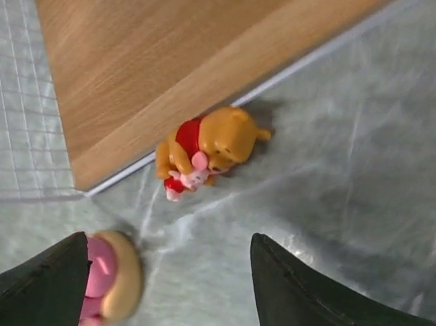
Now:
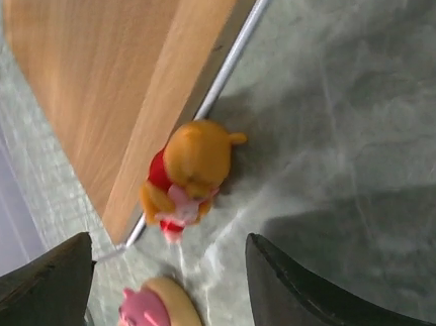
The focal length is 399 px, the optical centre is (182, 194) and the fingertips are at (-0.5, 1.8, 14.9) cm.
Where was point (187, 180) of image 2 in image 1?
[213, 153]
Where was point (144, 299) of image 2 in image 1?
[97, 245]
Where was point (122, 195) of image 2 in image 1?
[116, 146]
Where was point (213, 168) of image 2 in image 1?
[240, 150]
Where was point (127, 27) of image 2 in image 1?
[204, 8]
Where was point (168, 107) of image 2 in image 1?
[214, 88]
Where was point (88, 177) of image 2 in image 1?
[76, 118]
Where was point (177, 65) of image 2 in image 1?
[242, 59]
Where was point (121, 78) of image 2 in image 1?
[173, 46]
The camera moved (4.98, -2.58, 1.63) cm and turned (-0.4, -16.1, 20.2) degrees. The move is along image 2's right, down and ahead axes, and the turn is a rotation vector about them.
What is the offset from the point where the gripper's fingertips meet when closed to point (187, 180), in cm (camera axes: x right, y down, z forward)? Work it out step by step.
In image 1: (213, 153)
Lens distortion: small
Corrected for the turn = (213, 153) rotated by (0.4, 16.1, -20.2) degrees = (311, 119)
Shift in x = 311 - 187 = 124 px
Pixels from centre = 311 - 182 = 129 px
Depth = (focal length · move right - pixels from centre · move ahead) / shift = (399 · 4.98 - 129 · 1.63) / 124 = (1987.02 - 210.27) / 124 = 1776.75 / 124 = 14.3 cm
Right of the camera = (x - centre x) · depth / focal length = (187 - 182) · 14.3 / 399 = 0.2 cm
Down from the camera = (y - centre y) · depth / focal length = (180 - 194) · 14.3 / 399 = -0.5 cm
Offset = (right, down, depth) - fingertips = (0.2, -0.5, 14.3) - (-0.5, 1.8, 14.9) = (0.7, -2.3, -0.6) cm
Between the fingers? no
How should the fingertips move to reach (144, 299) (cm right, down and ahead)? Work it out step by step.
In image 1: (97, 245)
Lens distortion: small
Corrected for the turn = (97, 245) rotated by (0.4, 16.1, -20.2) degrees = (230, 248)
Shift in x = 230 - 144 = 86 px
Pixels from centre = 230 - 182 = 48 px
Depth = (focal length · move right - pixels from centre · move ahead) / shift = (399 · 4.98 - 48 · 1.63) / 86 = (1987.02 - 78.24) / 86 = 1908.78 / 86 = 22.2 cm
Right of the camera = (x - centre x) · depth / focal length = (144 - 182) · 22.2 / 399 = -2.1 cm
Down from the camera = (y - centre y) · depth / focal length = (299 - 194) · 22.2 / 399 = 5.8 cm
Offset = (right, down, depth) - fingertips = (-2.1, 5.8, 22.2) - (-0.5, 1.8, 14.9) = (-1.6, 4.0, 7.3) cm
Between the fingers? no
